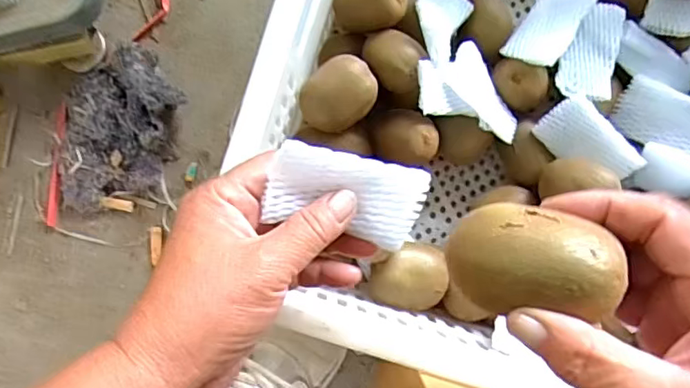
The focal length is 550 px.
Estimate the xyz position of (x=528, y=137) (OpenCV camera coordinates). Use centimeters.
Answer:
(15.4, -4.7, 46.4)

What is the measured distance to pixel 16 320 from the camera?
505mm

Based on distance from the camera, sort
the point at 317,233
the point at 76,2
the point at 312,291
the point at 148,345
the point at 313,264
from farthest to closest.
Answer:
1. the point at 76,2
2. the point at 312,291
3. the point at 313,264
4. the point at 317,233
5. the point at 148,345

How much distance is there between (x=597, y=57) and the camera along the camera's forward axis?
0.448 metres

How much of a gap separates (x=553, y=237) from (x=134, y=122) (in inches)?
15.51

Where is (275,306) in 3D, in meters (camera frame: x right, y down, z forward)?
(-0.032, 0.051, 0.254)

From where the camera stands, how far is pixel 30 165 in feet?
1.659

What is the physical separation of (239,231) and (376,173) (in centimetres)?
7.4

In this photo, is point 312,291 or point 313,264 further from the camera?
point 312,291

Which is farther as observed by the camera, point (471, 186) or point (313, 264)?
point (471, 186)

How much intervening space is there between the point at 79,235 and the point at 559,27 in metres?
0.456

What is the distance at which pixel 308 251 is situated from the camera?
0.869ft

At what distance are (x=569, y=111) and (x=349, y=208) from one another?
25.9 cm

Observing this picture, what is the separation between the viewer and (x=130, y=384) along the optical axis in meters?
0.233

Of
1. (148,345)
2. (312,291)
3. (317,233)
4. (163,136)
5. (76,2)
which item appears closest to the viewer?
(148,345)

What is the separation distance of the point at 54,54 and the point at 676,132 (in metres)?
0.534

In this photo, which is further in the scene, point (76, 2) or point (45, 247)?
point (45, 247)

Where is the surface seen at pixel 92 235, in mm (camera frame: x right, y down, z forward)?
(-230, 38, 507)

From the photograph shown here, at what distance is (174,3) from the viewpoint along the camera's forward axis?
511 mm

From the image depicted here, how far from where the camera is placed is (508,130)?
1.500ft

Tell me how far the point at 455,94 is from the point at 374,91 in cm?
6.7

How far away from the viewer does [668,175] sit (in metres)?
0.448

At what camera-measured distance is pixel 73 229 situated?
0.506 meters
